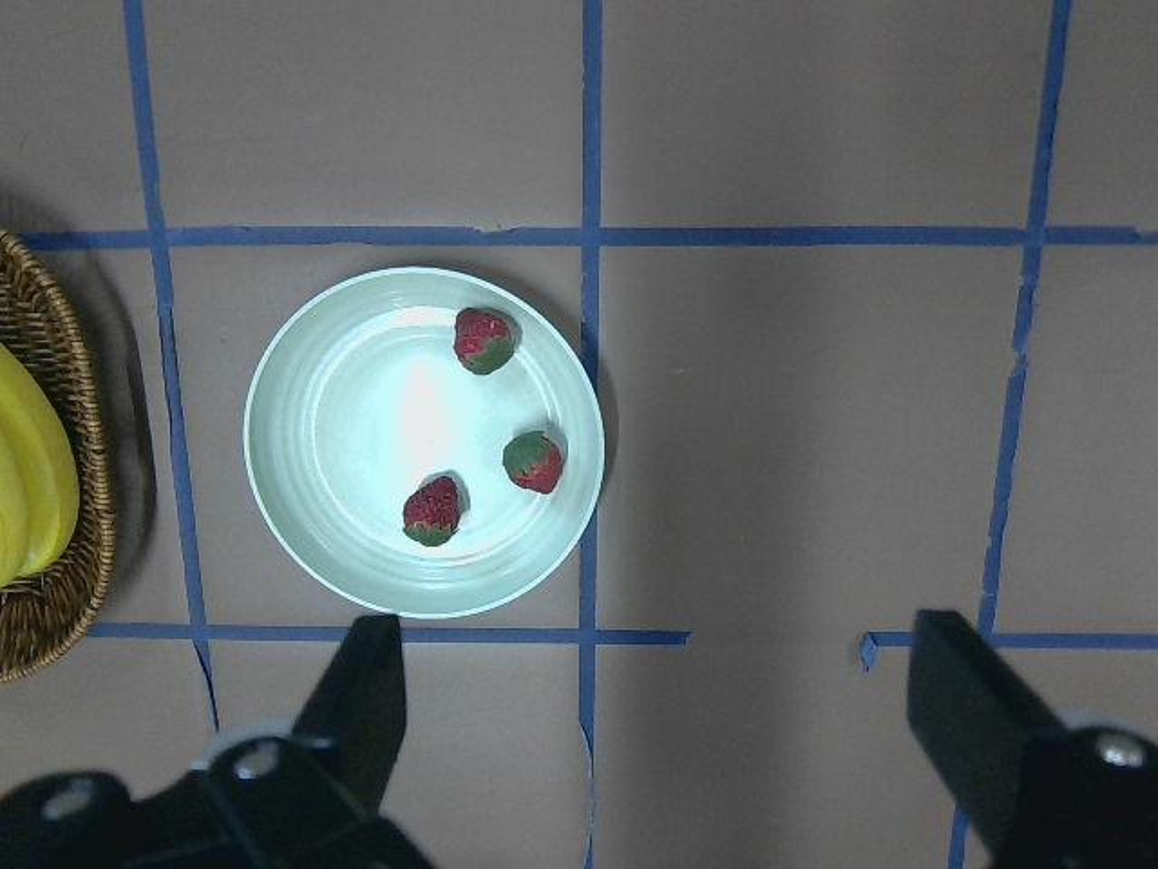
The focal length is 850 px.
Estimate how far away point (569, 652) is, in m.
0.514
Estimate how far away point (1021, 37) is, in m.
0.428
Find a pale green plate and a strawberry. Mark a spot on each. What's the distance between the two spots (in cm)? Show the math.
Pale green plate: pixel (364, 406), depth ≈ 47.1 cm
Strawberry: pixel (532, 460), depth ≈ 45.2 cm
Difference across the image ≈ 9.9 cm
Depth difference = 47.1 − 45.2 = 1.9 cm
Distance = √(difference across the image² + depth difference²) = √(9.9² + 1.9²) = 10.1 cm
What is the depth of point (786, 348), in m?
0.467
